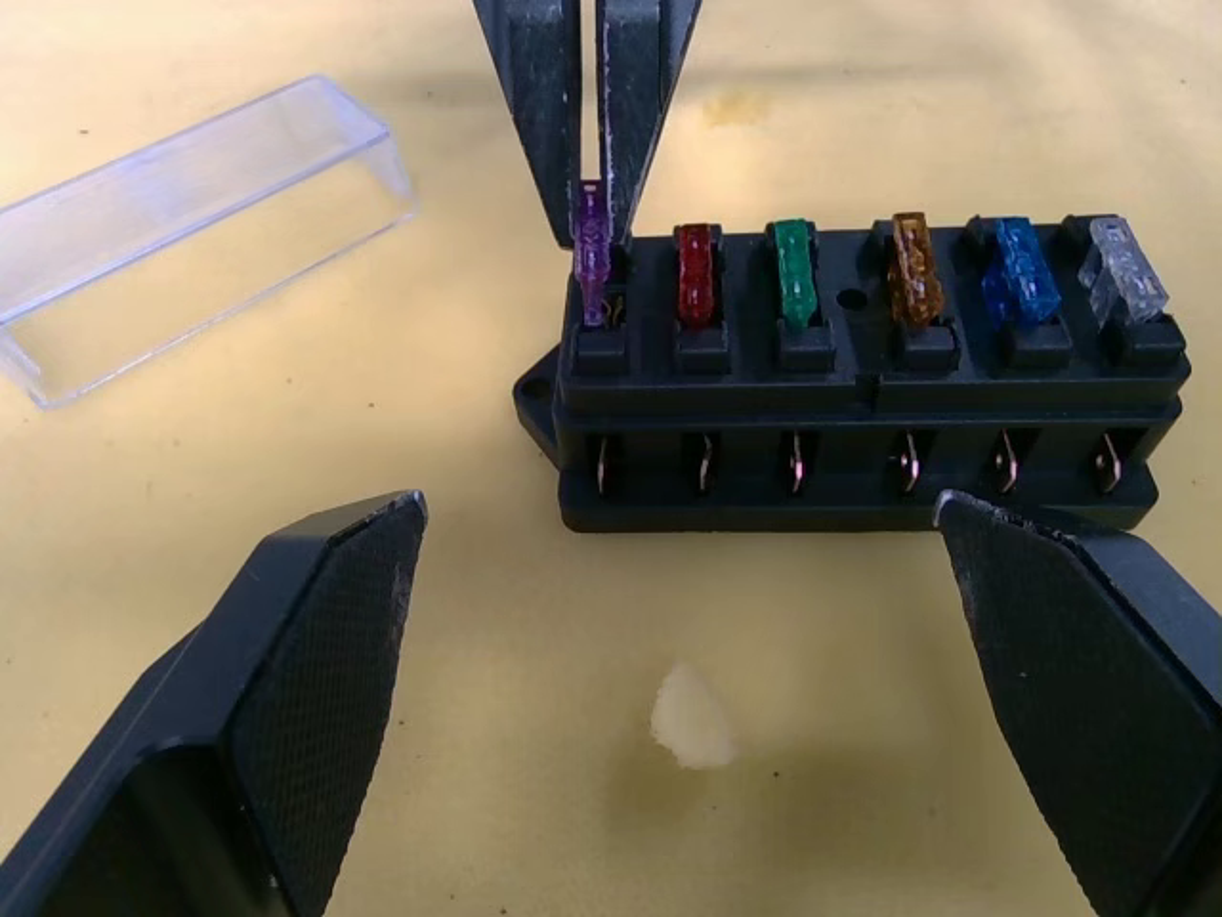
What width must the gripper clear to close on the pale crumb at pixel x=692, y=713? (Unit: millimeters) roughly 11 mm
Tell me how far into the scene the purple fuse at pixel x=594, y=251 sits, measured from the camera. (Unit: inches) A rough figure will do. roughly 4 in
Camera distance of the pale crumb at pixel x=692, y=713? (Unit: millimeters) roughly 108 mm
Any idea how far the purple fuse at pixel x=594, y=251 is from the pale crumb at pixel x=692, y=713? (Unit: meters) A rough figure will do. roughly 0.07 m
